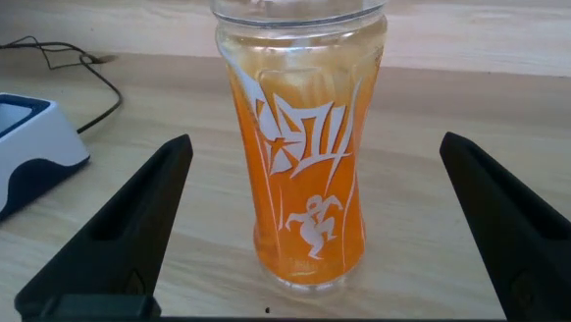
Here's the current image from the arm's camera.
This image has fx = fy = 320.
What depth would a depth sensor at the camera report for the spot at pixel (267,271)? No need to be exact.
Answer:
21 cm
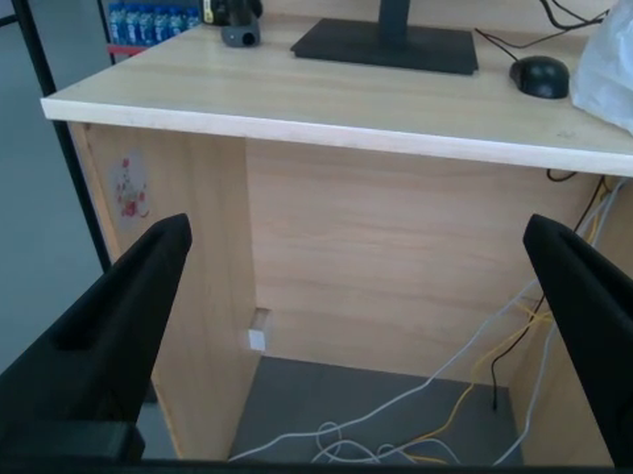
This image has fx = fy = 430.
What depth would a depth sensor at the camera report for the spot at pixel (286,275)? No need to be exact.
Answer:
109 cm
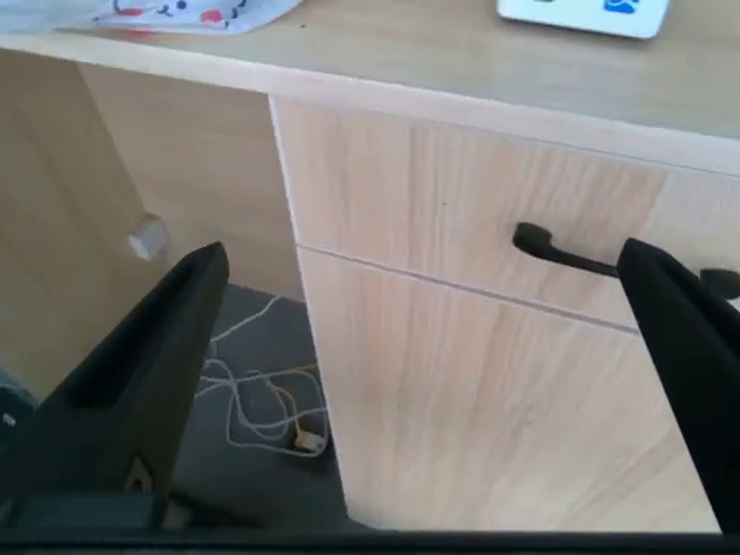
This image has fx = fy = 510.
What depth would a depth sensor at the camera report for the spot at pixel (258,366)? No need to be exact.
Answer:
124 cm
